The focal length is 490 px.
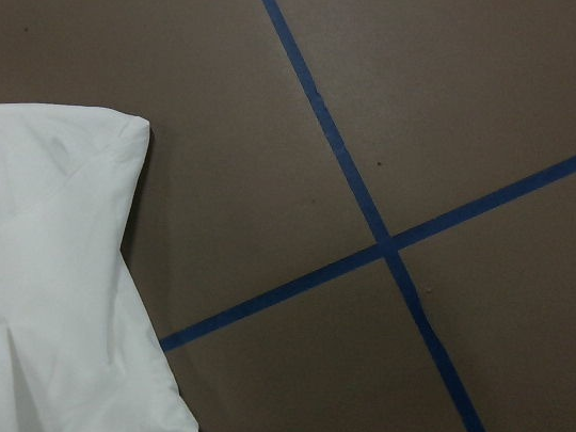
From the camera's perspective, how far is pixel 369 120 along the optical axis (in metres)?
0.368

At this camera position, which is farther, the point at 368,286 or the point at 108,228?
the point at 108,228

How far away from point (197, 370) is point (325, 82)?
23.3cm

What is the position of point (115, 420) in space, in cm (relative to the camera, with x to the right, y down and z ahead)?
(-11.7, 13.9, 33.6)

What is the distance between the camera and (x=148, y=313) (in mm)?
361

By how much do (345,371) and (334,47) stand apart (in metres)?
0.243

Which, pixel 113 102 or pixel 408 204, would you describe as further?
pixel 113 102

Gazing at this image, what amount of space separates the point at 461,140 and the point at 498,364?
15.1 cm

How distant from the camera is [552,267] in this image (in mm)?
321

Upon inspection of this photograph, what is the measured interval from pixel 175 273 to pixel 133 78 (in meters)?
0.176

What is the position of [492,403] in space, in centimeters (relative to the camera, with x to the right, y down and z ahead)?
(12.4, 11.4, 30.8)

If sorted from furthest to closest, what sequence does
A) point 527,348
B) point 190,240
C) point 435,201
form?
point 190,240, point 435,201, point 527,348

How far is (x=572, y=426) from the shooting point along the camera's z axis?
29.8 centimetres

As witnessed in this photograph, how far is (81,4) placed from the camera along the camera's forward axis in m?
0.446

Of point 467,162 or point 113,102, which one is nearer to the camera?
point 467,162

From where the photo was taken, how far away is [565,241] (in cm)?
32.3

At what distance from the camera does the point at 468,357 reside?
0.317m

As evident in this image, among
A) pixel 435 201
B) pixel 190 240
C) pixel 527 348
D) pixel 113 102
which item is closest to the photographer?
pixel 527 348

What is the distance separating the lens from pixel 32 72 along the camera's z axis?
17.21 inches

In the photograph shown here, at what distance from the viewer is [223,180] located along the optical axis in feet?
1.236

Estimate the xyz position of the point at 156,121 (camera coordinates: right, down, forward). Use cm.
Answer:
(-10.9, -7.8, 40.1)

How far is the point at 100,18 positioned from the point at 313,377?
0.358m

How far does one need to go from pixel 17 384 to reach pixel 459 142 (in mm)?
366
